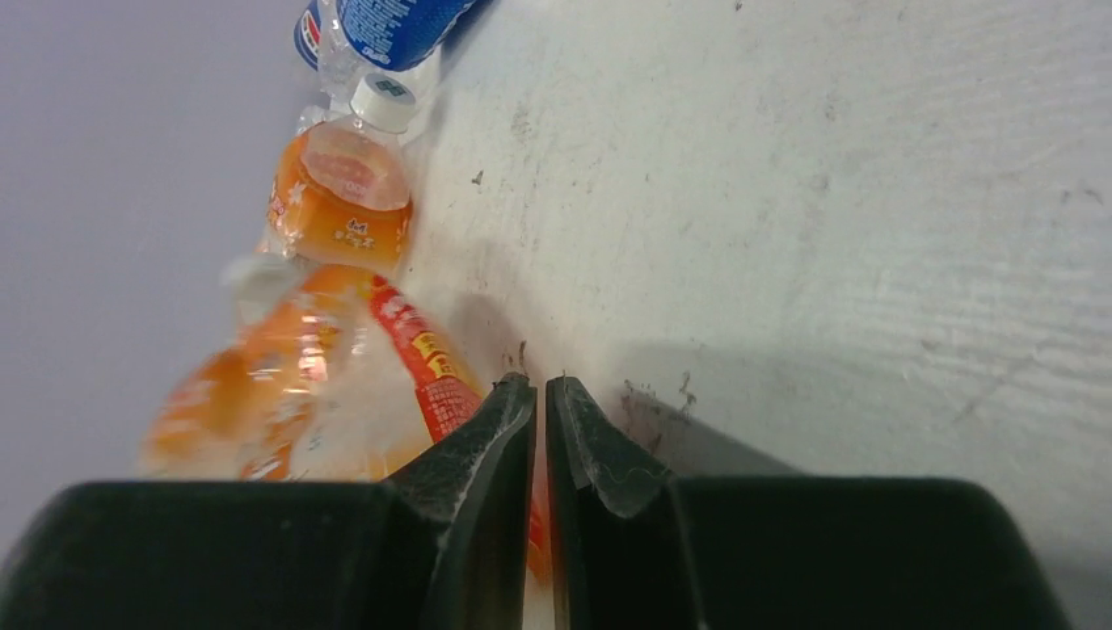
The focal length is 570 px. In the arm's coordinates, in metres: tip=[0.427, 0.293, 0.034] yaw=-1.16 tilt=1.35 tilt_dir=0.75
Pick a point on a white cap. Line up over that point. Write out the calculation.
White cap: at (383, 101)
Going straight down, the gripper lands at: (601, 391)
Offset right in the image ~ -0.122 m
Offset up in the image ~ 0.159 m
Image right, in the arm's axes = (cos(yaw), sin(yaw)) = (cos(-1.16), sin(-1.16)) = (0.399, -0.917)
Image up, in the arm's axes = (-sin(yaw), cos(yaw)) = (0.917, 0.399)
Move = offset right * image right + offset up * image up = -0.122 * (0.399, -0.917) + 0.159 * (0.917, 0.399) = (0.097, 0.175) m
Target = tip + move = (0.427, 0.293) + (0.097, 0.175) = (0.524, 0.468) m
Distance to move = sqrt(0.097**2 + 0.175**2) = 0.200 m
Lined up before moving (within 0.02 m)? 0.200 >= 0.02, so no
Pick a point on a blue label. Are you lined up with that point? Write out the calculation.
Blue label: at (395, 29)
Going straight down, the gripper lands at: (601, 391)
Offset right in the image ~ -0.102 m
Offset up in the image ~ 0.187 m
Image right, in the arm's axes = (cos(yaw), sin(yaw)) = (cos(-1.16), sin(-1.16)) = (0.399, -0.917)
Image up, in the arm's axes = (-sin(yaw), cos(yaw)) = (0.917, 0.399)
Move = offset right * image right + offset up * image up = -0.102 * (0.399, -0.917) + 0.187 * (0.917, 0.399) = (0.131, 0.168) m
Target = tip + move = (0.427, 0.293) + (0.131, 0.168) = (0.558, 0.461) m
Distance to move = sqrt(0.131**2 + 0.168**2) = 0.213 m
Lined up (within 0.02 m)? 0.213 >= 0.02, so no
